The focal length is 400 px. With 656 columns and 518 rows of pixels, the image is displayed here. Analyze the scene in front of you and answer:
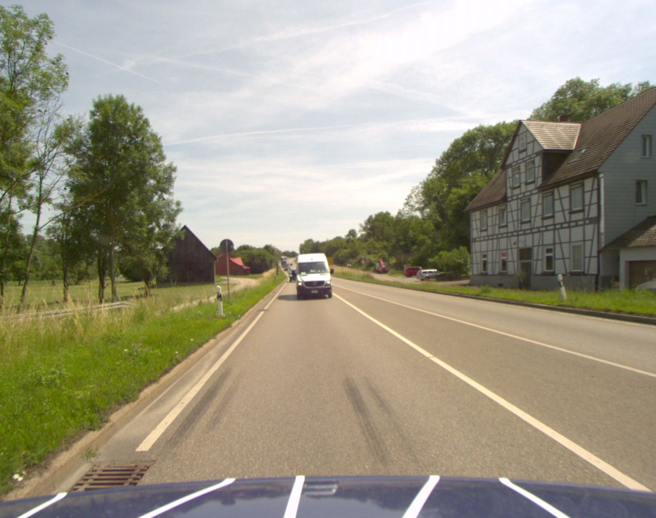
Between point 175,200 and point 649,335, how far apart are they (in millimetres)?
24747

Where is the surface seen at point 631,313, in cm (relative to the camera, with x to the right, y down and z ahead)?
(790, 146, 1097)

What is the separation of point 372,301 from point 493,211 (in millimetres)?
25267

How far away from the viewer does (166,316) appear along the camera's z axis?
37.4ft

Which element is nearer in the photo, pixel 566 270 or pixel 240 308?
pixel 240 308

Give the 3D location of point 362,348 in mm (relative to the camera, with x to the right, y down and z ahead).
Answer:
(690, 1923, 8505)

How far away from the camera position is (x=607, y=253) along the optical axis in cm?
2760

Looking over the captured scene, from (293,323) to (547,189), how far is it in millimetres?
27876

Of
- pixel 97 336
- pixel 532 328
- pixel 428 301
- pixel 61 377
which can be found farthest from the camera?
pixel 428 301

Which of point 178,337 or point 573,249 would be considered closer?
point 178,337

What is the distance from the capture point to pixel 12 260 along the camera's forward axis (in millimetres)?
19889

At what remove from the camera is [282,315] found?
15.1 meters

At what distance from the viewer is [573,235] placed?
30.0 meters

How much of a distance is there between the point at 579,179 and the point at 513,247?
8.43 m

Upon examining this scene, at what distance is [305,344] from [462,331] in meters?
4.03

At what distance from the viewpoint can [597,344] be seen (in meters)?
8.29

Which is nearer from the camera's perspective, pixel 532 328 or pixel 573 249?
pixel 532 328

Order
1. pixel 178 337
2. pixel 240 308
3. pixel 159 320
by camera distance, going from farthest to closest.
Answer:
1. pixel 240 308
2. pixel 159 320
3. pixel 178 337

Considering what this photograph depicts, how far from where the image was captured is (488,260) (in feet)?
133

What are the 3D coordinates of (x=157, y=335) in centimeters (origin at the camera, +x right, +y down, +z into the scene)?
(-414, 185, 921)

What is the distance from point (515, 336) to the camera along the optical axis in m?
9.53

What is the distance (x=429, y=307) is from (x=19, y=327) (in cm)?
1392

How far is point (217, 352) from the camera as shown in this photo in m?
8.42
